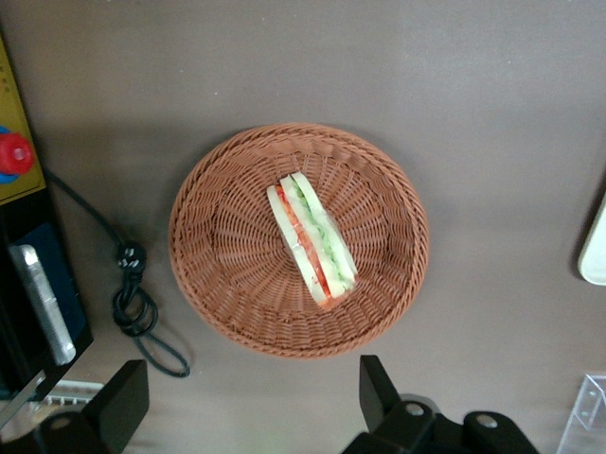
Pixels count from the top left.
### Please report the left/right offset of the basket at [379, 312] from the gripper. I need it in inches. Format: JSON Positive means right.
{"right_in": 4.1}

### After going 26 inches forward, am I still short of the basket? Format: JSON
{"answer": false}

